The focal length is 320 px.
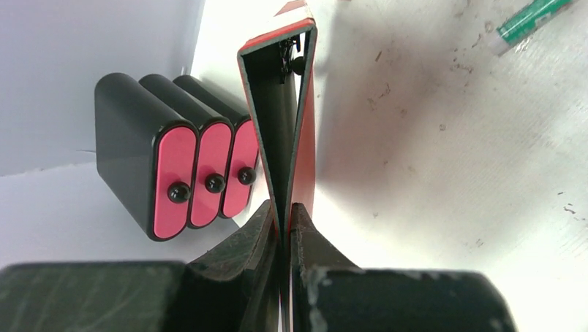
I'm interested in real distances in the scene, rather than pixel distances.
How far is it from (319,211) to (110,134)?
1.086 feet

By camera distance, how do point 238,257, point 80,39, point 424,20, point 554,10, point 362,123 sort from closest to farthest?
point 238,257 → point 554,10 → point 424,20 → point 362,123 → point 80,39

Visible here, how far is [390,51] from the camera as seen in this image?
0.36 meters

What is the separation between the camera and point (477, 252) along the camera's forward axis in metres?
0.33

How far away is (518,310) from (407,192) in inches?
6.30

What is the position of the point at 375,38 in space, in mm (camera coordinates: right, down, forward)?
(94, -147, 366)

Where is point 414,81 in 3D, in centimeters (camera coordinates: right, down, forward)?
(13.1, -9.2, 34.5)

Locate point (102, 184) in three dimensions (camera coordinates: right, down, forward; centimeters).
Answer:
(-38.1, 3.6, 62.6)

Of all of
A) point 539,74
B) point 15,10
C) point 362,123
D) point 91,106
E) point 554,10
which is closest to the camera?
point 554,10

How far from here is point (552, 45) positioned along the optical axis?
0.26m

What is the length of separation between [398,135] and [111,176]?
0.43 metres

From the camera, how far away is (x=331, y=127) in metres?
0.43

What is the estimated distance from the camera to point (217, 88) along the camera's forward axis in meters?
0.59

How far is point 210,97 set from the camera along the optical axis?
52.6cm

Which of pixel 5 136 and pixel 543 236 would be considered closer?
pixel 543 236

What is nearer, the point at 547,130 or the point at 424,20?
the point at 547,130

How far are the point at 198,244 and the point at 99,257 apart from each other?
162 millimetres

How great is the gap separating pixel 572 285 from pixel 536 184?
97 millimetres

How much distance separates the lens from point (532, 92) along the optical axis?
0.28 meters

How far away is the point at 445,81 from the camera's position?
1.059ft

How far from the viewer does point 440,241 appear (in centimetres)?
35.4

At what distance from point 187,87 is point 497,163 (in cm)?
46.8

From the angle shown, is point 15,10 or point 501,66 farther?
point 15,10
